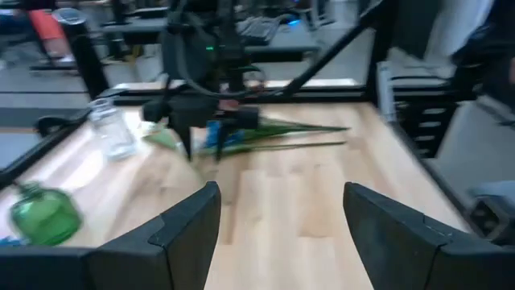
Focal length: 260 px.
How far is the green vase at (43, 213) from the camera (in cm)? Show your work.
Actual size ≈ 8.7 cm
Edges: (19, 189), (68, 238)
Size in the image = √((68 - 19)² + (238 - 189)²) = 69 px
Depth = focal length × actual size / size in the image = 260 × 8.7 / 69 = 32.8 cm
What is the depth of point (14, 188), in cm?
44.4
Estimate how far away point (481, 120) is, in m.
2.498
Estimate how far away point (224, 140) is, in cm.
43.1
